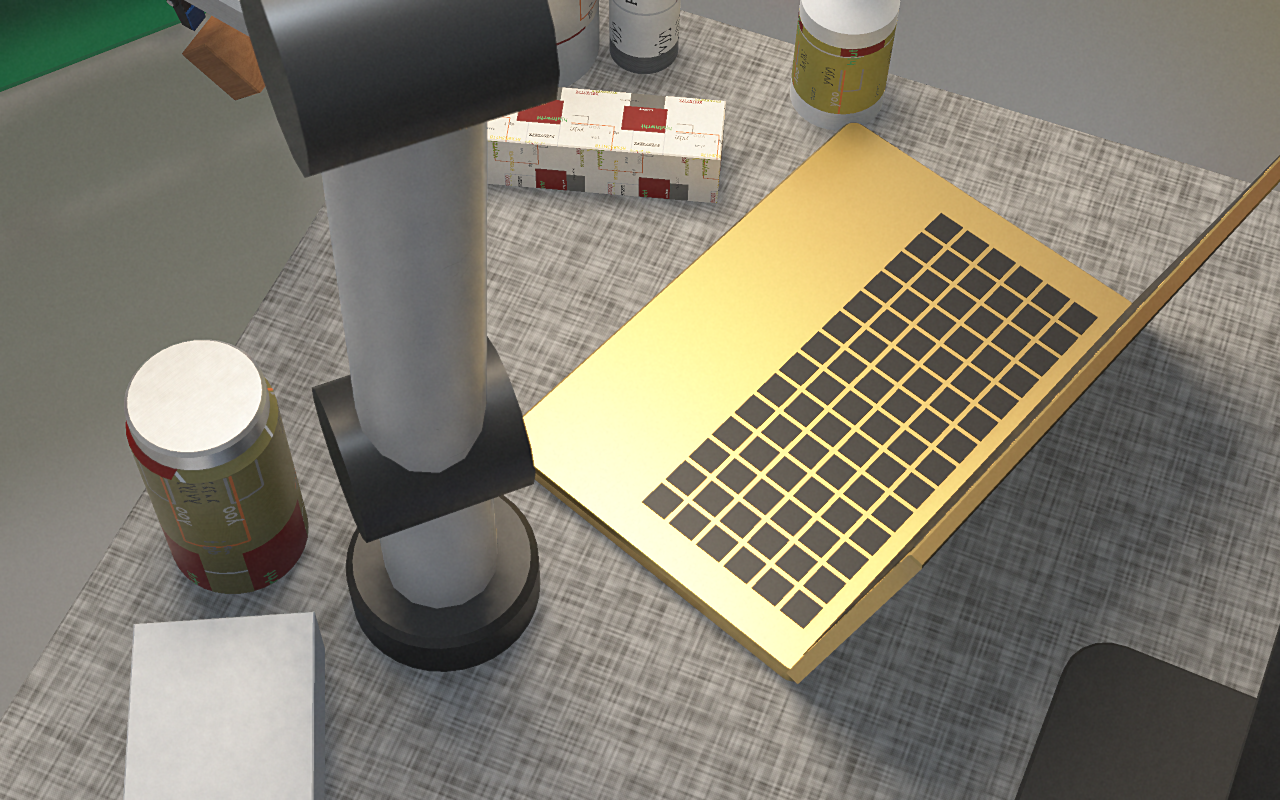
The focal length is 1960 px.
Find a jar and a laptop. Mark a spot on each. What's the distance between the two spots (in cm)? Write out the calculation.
Jar: at (216, 465), depth: about 91.8 cm
Laptop: at (834, 393), depth: about 108.1 cm
Difference in the image plane: about 30.7 cm
Depth difference = 108.1 - 91.8 = 16.3 cm
Distance = sqrt(difference in the image plane^2 + depth difference^2) = sqrt(30.7^2 + 16.3^2) = 34.8 cm
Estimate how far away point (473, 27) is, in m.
0.582
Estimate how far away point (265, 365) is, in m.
1.101
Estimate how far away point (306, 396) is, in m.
1.090
